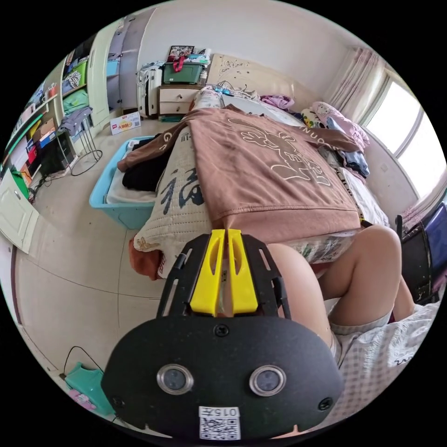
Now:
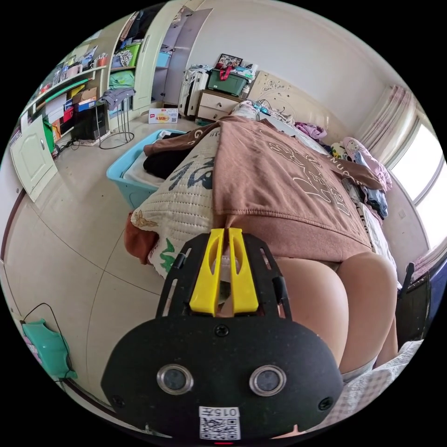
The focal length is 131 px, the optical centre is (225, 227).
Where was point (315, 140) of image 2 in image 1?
[284, 110]
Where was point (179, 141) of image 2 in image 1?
[150, 148]
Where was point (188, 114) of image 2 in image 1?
[150, 113]
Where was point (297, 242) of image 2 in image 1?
[286, 228]
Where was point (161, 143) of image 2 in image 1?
[133, 155]
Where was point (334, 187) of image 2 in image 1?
[311, 160]
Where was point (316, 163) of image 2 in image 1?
[290, 139]
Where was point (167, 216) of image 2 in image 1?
[170, 237]
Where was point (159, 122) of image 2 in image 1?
[122, 130]
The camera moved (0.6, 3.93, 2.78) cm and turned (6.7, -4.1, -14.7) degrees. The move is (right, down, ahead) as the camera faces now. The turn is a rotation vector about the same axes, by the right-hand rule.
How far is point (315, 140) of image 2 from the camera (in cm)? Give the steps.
Same point in image 1: (284, 110)
Lens distortion: too large to triangulate
Depth by eye ≈ 161.8 cm
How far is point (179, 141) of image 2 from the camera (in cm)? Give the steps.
Same point in image 1: (150, 148)
Lens distortion: too large to triangulate
Depth by eye ≈ 59.0 cm
